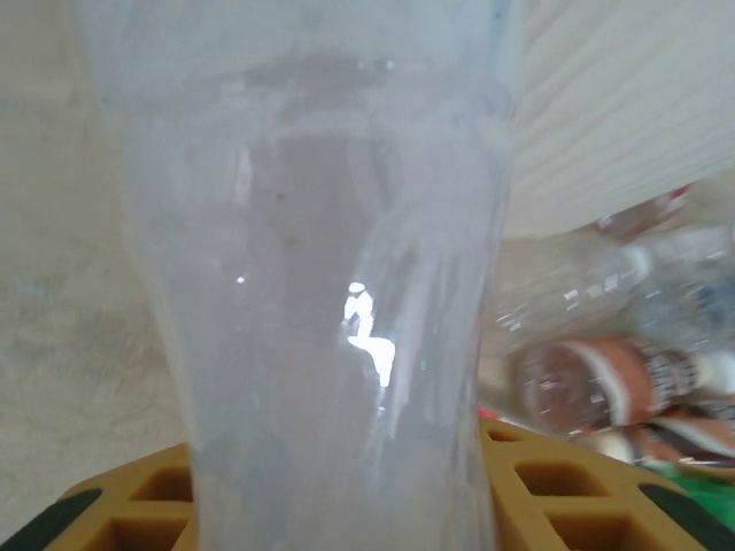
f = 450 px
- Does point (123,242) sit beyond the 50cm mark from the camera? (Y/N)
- N
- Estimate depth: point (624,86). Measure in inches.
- 6.3in
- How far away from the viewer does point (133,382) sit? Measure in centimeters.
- 21.4cm
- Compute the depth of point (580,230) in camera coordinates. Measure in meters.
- 0.354m
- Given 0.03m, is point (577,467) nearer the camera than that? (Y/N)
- N
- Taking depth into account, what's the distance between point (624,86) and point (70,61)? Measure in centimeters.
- 28.0cm
